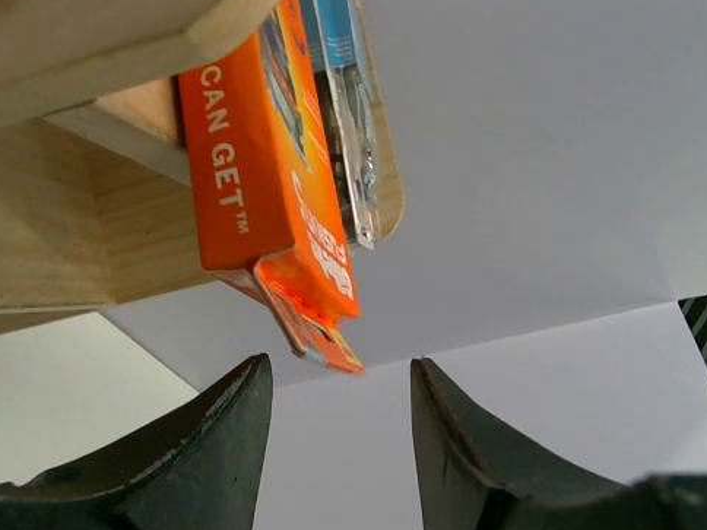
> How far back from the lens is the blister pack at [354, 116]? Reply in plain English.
Estimated at 41.9 cm.
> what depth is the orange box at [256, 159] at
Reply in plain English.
Roughly 14.4 cm.
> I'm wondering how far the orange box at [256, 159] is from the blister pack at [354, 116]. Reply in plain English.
It's about 28.8 cm.
